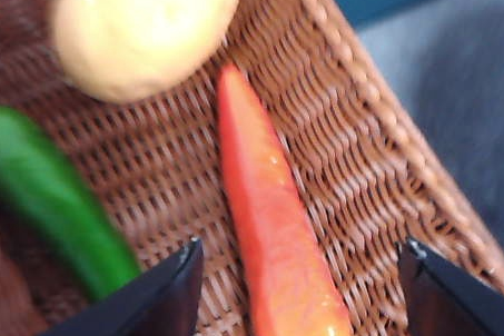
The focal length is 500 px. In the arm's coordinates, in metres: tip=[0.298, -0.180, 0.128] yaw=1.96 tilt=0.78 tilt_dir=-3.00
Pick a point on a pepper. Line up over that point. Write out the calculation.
Pepper: at (3, 152)
Going straight down, the gripper lands at: (249, 300)
Offset right in the image ≈ -0.102 m
Offset up in the image ≈ 0.050 m
Image right, in the arm's axes = (cos(yaw), sin(yaw)) = (cos(1.96), sin(1.96)) = (-0.379, 0.925)
Image up, in the arm's axes = (-sin(yaw), cos(yaw)) = (-0.925, -0.379)
Move = offset right × image right + offset up × image up = -0.102 × (-0.379, 0.925) + 0.050 × (-0.925, -0.379) = (-0.008, -0.113) m
New position = tip + move = (0.298, -0.180) + (-0.008, -0.113) = (0.290, -0.293) m
Distance to move = √((-0.008)² + (-0.113)²) = 0.113 m
Lined up before the move (within 0.02 m)? 0.113 ≥ 0.02, so no
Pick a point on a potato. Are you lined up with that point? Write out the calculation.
Potato: at (145, 5)
Going straight down, the gripper lands at: (249, 300)
Offset right in the image ≈ -0.054 m
Offset up in the image ≈ 0.106 m
Image right, in the arm's axes = (cos(yaw), sin(yaw)) = (cos(1.96), sin(1.96)) = (-0.379, 0.925)
Image up, in the arm's axes = (-sin(yaw), cos(yaw)) = (-0.925, -0.379)
Move = offset right × image right + offset up × image up = -0.054 × (-0.379, 0.925) + 0.106 × (-0.925, -0.379) = (-0.078, -0.090) m
New position = tip + move = (0.298, -0.180) + (-0.078, -0.090) = (0.220, -0.270) m
Distance to move = √((-0.078)² + (-0.090)²) = 0.119 m
Lined up (within 0.02 m)? 0.119 ≥ 0.02, so no
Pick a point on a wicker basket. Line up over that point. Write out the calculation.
Wicker basket: at (375, 186)
Going straight down, the gripper lands at: (249, 300)
Offset right in the image ≈ 0.052 m
Offset up in the image ≈ 0.048 m
Image right, in the arm's axes = (cos(yaw), sin(yaw)) = (cos(1.96), sin(1.96)) = (-0.379, 0.925)
Image up, in the arm's axes = (-sin(yaw), cos(yaw)) = (-0.925, -0.379)
Move = offset right × image right + offset up × image up = 0.052 × (-0.379, 0.925) + 0.048 × (-0.925, -0.379) = (-0.064, 0.030) m
New position = tip + move = (0.298, -0.180) + (-0.064, 0.030) = (0.234, -0.150) m
Distance to move = √((-0.064)² + 0.030²) = 0.071 m
Lined up before the move (within 0.02 m)? 0.071 ≥ 0.02, so no
